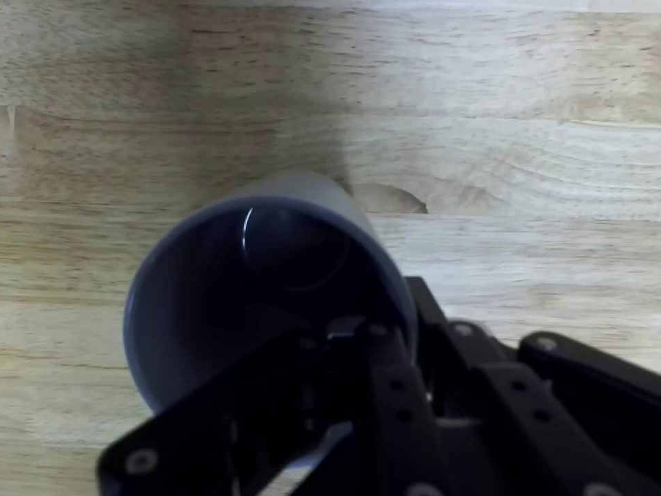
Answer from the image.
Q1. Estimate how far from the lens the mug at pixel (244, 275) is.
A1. 25.9 centimeters

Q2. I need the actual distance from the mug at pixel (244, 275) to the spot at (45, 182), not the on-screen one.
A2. 12.3 centimeters

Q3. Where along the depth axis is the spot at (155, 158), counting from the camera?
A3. 26.8 centimeters

